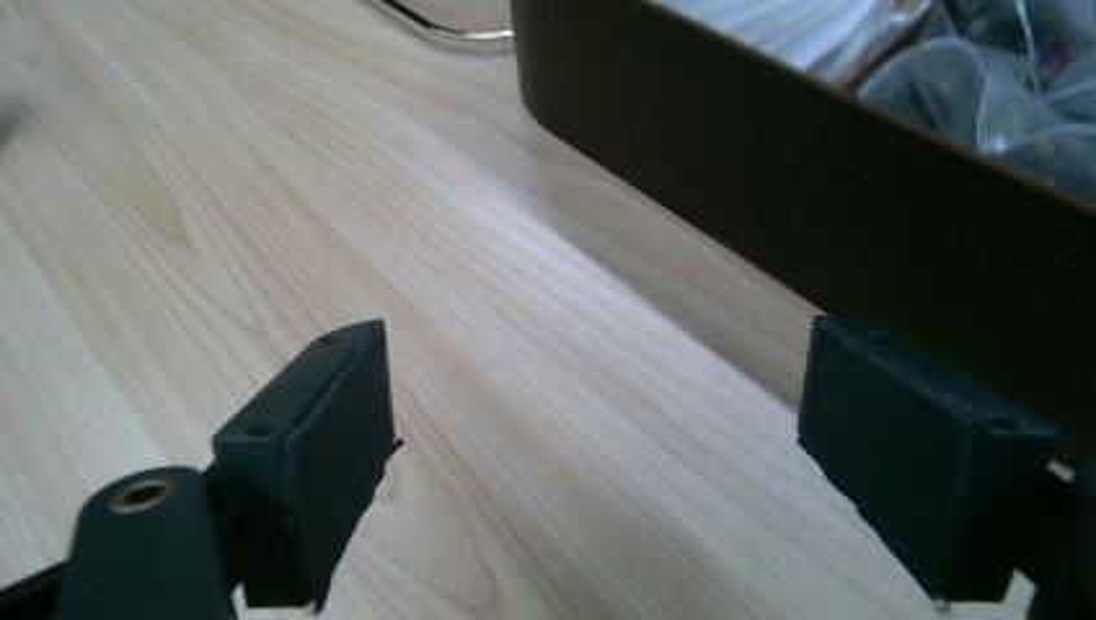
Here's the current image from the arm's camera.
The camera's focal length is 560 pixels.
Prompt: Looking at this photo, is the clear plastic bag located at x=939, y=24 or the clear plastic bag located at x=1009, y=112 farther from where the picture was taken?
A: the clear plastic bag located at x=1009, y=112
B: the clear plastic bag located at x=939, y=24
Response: B

